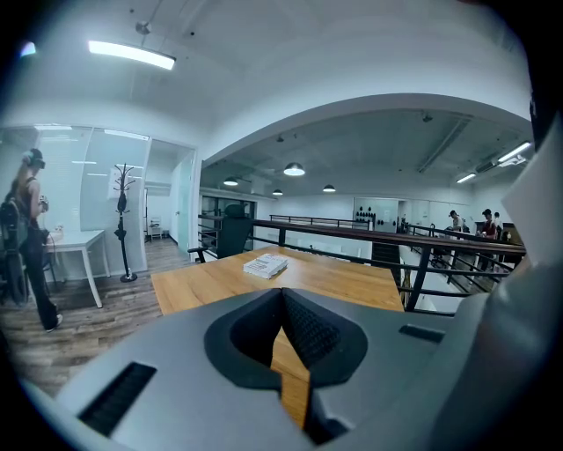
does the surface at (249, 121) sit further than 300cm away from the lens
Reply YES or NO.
NO
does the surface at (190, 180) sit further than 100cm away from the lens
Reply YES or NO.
YES
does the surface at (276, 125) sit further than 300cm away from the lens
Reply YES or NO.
NO
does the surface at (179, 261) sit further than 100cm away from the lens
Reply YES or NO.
YES
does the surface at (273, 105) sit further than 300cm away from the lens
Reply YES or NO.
NO
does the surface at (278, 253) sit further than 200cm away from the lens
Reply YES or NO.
NO
